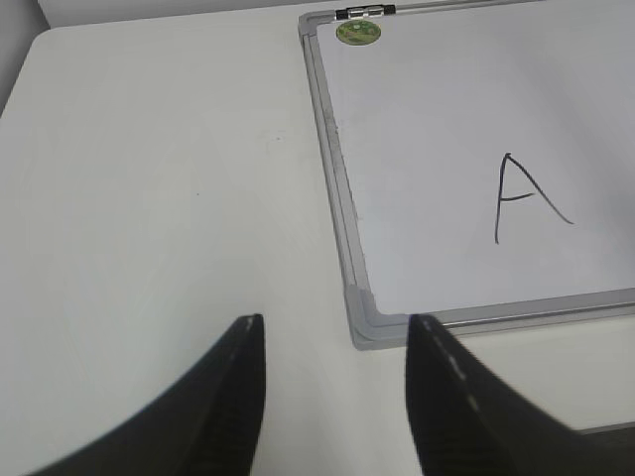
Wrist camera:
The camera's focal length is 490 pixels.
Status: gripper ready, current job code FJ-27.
(1) How much distance lies between the board located at (427, 178) and the point at (518, 53), point to point? I need it in centimeters. No need to be exact.
Solution: They're about 23 cm apart.
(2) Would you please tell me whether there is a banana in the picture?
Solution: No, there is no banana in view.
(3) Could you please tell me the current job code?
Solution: It is FJ-27.
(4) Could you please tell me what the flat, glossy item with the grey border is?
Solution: It is a whiteboard.
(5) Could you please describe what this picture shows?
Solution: A whiteboard with a grey frame and a black letter A drawn on it lies on a white table, with the tips of two dark gripper fingers at the bottom edge.
